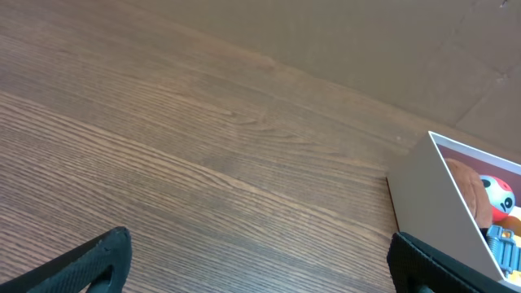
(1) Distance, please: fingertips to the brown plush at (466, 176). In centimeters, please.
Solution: 30.0
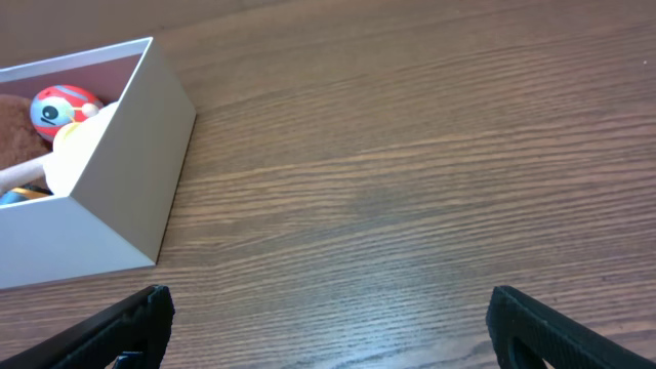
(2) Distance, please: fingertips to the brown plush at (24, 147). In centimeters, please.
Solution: 33.3
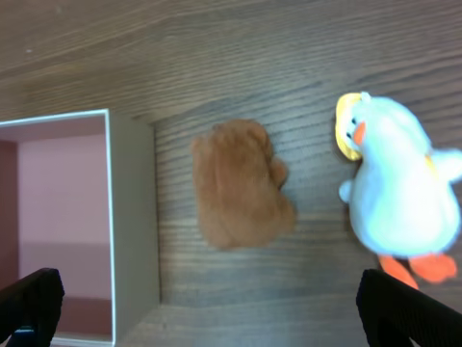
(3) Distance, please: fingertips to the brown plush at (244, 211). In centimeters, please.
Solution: 14.9
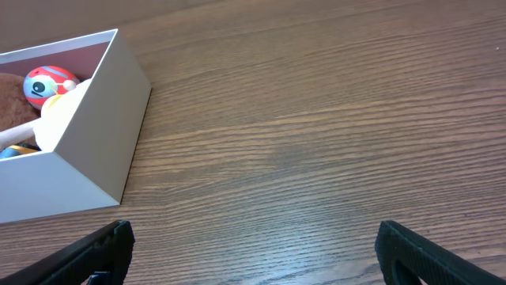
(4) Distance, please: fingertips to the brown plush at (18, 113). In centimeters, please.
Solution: 33.3
